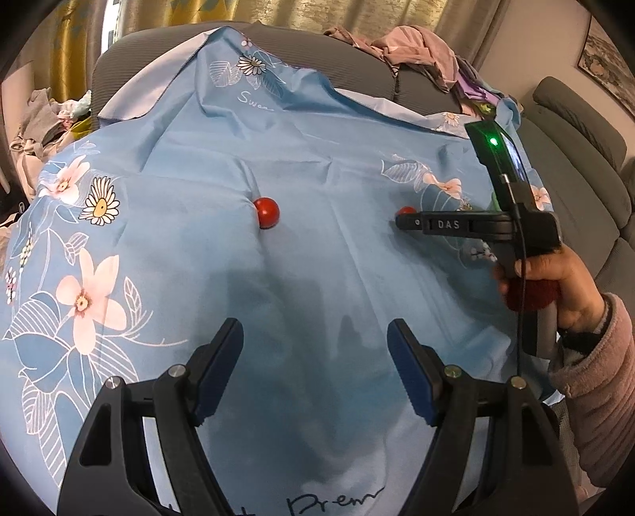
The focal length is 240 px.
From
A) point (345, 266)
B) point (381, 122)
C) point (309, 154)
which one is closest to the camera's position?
point (345, 266)

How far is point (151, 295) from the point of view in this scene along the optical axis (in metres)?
0.152

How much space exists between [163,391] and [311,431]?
0.333 ft

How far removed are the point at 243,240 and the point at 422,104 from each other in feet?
2.204

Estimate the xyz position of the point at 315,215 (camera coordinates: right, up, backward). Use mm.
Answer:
(-3, 46, -257)

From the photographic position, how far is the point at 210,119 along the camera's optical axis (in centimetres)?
32.8

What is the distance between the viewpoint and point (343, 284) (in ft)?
0.693

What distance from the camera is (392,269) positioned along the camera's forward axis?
0.239 meters

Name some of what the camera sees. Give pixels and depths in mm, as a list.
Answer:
- grey sofa (357,64): 456 mm
- blue flowered cloth (318,167): 276 mm

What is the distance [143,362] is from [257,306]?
0.304 ft

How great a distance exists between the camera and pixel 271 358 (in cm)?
14.7

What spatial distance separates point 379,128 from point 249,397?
0.567 meters

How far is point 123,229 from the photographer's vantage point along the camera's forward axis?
17.2 centimetres

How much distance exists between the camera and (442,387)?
6.6cm

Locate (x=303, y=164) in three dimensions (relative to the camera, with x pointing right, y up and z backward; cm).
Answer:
(-1.7, 11.1, -26.8)

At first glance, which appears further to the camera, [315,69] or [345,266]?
[315,69]

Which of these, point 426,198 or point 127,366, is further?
point 426,198

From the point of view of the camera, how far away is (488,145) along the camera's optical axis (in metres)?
0.139
